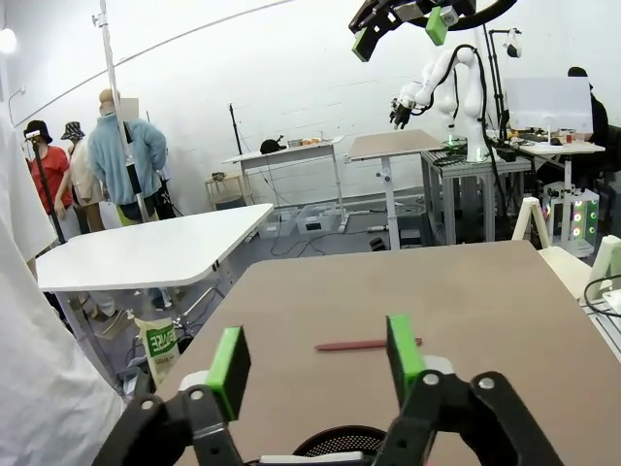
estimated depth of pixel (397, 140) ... 2.4 m
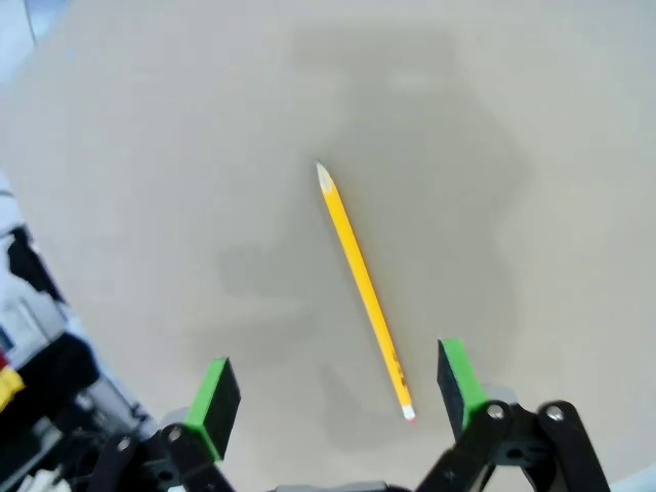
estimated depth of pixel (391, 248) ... 0.2 m
